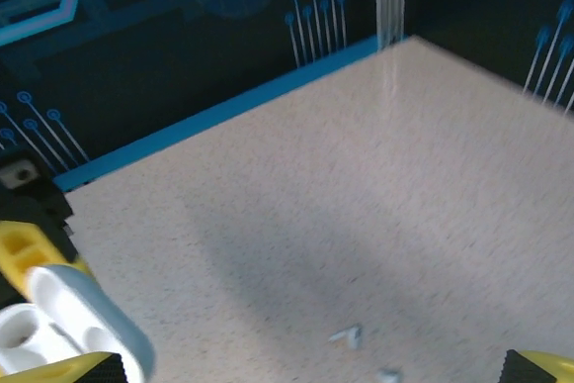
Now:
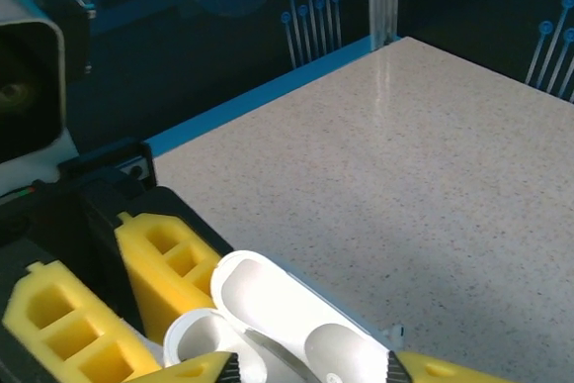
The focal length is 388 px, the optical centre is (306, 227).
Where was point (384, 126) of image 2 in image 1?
[375, 130]
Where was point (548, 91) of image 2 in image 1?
[544, 101]
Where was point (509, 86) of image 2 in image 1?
[504, 96]
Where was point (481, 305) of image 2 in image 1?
[438, 314]
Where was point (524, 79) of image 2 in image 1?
[522, 86]
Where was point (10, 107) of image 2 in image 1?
moved
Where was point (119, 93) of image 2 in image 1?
[125, 90]
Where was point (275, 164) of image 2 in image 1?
[265, 164]
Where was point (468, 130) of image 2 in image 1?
[457, 138]
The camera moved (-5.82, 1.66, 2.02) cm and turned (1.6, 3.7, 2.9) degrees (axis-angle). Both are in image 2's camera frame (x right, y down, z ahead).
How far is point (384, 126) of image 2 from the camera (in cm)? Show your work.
Match in image 1: (375, 130)
Lens distortion: small
With the camera's turn undone = (375, 130) rotated by (-1.6, -3.7, -2.9) degrees = (344, 140)
Parallax in x = 344 - 384 = -40 px
Pixels from centre = 344 - 306 = 38 px
Depth = (focal length · move right - pixels from centre · move ahead) / parallax = (388 · (-5.82) - 38 · 2.02) / (-40) = (-2258.16 - 76.76) / (-40) = -2334.92 / (-40) = 58.4 cm
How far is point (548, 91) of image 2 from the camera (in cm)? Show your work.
Match in image 1: (544, 101)
Lens distortion: small
With the camera's turn undone = (544, 101) rotated by (-1.6, -3.7, -2.9) degrees = (503, 106)
Parallax in x = 503 - 548 = -45 px
Pixels from centre = 503 - 306 = 197 px
Depth = (focal length · move right - pixels from centre · move ahead) / parallax = (388 · (-5.82) - 197 · 2.02) / (-45) = (-2258.16 - 397.94) / (-45) = -2656.1 / (-45) = 59.0 cm
